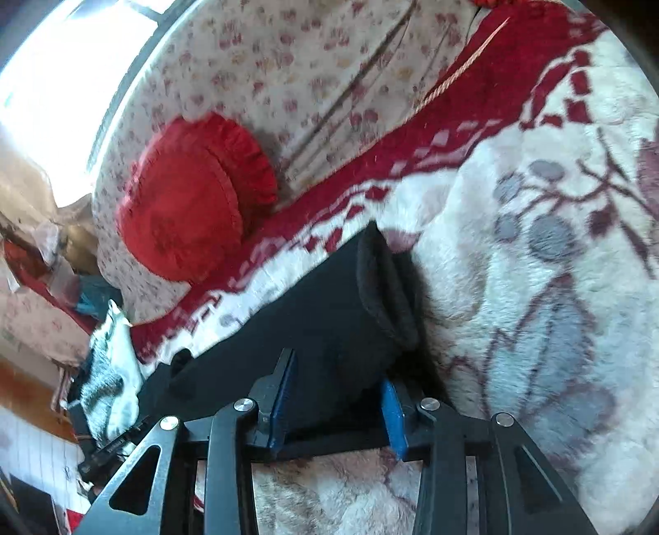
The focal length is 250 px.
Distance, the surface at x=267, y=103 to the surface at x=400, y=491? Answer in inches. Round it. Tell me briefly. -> Between the surface at x=267, y=103 and the surface at x=400, y=491, the distance is 22 in.
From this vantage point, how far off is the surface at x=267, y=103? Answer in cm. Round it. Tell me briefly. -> Measured from the camera, the surface at x=267, y=103 is 37 cm away.
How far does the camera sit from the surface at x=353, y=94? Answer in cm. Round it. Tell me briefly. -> Relative to the camera, the surface at x=353, y=94 sits at a depth of 34 cm.
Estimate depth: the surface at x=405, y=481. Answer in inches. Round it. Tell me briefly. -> The estimated depth of the surface at x=405, y=481 from the camera is 5 in.
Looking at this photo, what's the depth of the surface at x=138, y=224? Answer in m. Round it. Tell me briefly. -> Relative to the camera, the surface at x=138, y=224 sits at a depth of 0.37 m.
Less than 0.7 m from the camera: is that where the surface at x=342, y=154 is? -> Yes.
